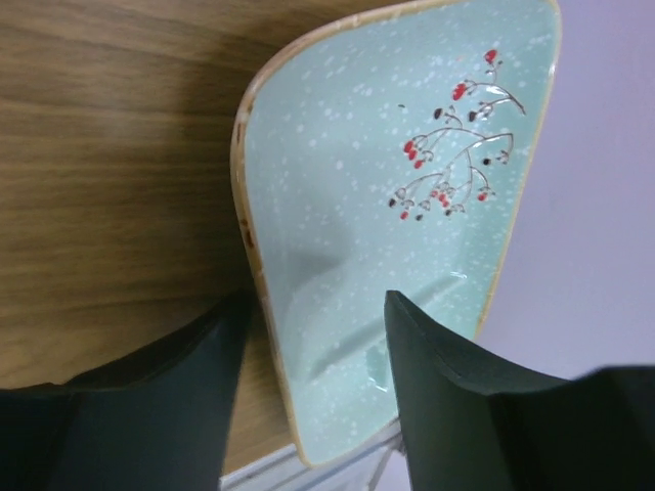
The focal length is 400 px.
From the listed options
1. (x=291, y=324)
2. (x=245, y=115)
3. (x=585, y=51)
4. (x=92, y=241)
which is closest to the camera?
(x=245, y=115)

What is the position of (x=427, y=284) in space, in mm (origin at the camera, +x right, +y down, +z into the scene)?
(52, 20, 215)

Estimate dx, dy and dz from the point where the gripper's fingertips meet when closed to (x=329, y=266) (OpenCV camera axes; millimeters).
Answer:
(6, -12, 10)

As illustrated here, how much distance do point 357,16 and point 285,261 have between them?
79 mm

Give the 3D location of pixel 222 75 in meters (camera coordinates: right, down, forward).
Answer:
(-0.029, -0.047, 0.108)

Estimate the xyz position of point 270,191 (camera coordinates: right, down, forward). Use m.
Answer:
(-0.018, -0.017, 0.120)

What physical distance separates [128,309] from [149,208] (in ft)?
0.116

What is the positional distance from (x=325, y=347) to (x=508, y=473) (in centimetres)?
13.7

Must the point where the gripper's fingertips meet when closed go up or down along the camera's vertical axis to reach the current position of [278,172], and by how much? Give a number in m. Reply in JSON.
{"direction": "up", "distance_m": 0.042}

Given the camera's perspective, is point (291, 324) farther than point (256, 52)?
Yes

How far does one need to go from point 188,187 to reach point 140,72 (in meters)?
0.034

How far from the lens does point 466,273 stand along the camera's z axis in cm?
22.2

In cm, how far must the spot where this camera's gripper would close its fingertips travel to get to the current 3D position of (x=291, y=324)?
1.5

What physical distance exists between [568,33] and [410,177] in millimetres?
122

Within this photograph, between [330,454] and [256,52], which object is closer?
[256,52]

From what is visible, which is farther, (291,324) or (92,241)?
(291,324)

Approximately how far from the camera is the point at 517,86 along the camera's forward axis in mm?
152

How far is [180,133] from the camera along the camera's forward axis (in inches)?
4.29

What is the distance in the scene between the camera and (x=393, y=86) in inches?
5.08

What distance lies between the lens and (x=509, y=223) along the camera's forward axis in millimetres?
198

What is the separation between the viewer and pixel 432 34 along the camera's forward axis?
116 mm

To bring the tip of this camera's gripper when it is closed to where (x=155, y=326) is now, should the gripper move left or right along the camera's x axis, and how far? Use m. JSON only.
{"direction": "left", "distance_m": 0.053}

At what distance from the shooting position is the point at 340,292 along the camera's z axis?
17.3 cm

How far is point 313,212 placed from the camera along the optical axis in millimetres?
139

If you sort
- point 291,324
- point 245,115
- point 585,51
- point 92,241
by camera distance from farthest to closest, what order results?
point 585,51
point 291,324
point 92,241
point 245,115

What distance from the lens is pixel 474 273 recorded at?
221 millimetres

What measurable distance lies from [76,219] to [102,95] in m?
0.033
